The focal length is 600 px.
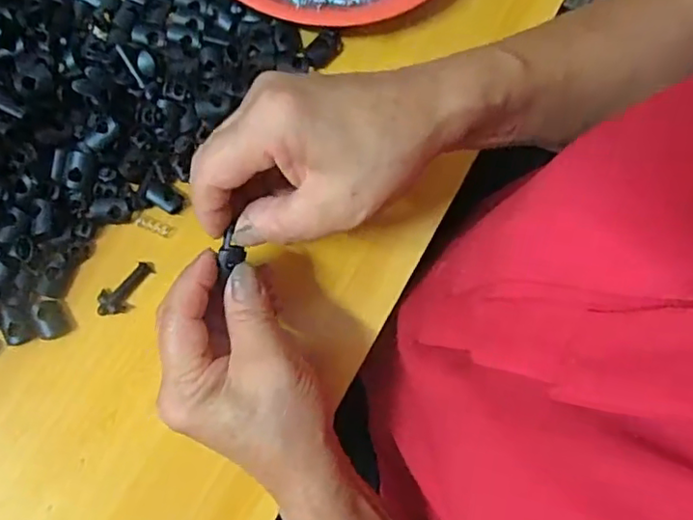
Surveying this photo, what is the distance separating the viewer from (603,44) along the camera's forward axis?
0.312 metres

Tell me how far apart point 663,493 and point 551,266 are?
0.092 metres

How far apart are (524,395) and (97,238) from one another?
0.759 ft

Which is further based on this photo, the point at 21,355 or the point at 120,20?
the point at 120,20

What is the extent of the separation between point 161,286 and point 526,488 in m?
0.210

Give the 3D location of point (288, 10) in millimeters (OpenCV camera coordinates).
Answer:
(-35, -143, 351)

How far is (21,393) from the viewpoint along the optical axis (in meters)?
0.296

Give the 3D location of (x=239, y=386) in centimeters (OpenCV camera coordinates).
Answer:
(-4.6, 5.4, 24.7)

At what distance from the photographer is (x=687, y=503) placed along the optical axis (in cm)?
16.5

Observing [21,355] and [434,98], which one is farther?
[21,355]

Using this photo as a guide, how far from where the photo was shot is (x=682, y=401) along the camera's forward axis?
175 mm

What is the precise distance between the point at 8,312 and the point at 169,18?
19.6cm

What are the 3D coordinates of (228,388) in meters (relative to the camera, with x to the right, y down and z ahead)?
(-0.051, 0.055, 0.246)

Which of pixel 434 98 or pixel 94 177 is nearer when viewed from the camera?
pixel 434 98

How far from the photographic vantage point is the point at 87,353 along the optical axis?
1.004 feet

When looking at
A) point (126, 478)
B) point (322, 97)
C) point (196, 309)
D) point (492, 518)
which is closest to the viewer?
point (492, 518)

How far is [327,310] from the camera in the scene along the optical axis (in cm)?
33.8

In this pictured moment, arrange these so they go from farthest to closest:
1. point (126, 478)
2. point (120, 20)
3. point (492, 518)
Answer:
point (120, 20), point (126, 478), point (492, 518)

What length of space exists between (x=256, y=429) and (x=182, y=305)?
0.210 ft

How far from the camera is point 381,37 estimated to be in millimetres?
388

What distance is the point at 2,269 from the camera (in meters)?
0.294

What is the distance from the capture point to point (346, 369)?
1.064 feet

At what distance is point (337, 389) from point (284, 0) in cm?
22.7
